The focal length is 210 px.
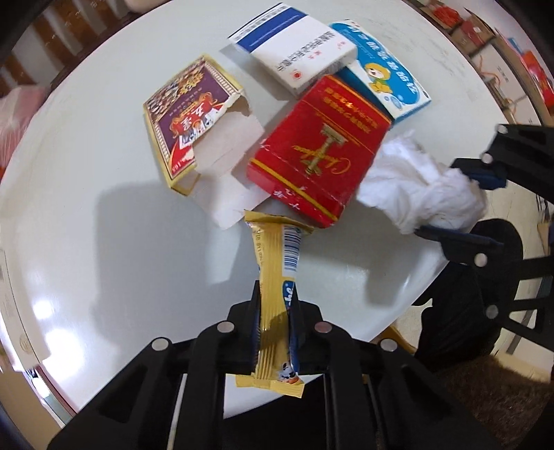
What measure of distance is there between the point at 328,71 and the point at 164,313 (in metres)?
0.207

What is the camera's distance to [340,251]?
0.134 m

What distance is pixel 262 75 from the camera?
0.438 feet

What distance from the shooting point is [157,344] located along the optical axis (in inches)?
2.45

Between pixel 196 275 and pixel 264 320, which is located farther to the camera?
pixel 196 275

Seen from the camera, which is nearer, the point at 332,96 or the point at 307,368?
the point at 307,368

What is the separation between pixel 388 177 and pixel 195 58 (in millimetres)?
185

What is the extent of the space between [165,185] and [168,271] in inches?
2.33

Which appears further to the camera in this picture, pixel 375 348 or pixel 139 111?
pixel 139 111

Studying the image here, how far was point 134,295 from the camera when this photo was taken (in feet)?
0.420

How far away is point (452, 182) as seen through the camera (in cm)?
8.3

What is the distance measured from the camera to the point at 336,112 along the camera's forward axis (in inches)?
4.27

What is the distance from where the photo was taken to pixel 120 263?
12.8cm

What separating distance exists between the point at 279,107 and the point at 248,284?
125 mm

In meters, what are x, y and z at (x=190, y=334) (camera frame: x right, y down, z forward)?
(-0.059, 0.071, 0.130)

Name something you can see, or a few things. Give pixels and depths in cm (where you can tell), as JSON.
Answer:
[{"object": "white round table", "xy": [104, 242], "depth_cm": 12.7}, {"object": "yellow snack wrapper", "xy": [275, 263], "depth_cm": 10.1}, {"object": "tissue", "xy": [416, 183], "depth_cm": 8.8}, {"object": "white medicine box", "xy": [294, 48]}, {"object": "red cigarette box", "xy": [322, 149], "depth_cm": 10.7}, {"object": "blue cartoon box", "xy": [381, 69], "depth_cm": 11.5}]

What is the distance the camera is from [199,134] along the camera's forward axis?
9.3 cm

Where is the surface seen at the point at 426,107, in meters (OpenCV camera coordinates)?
(0.147, -0.122, 0.139)
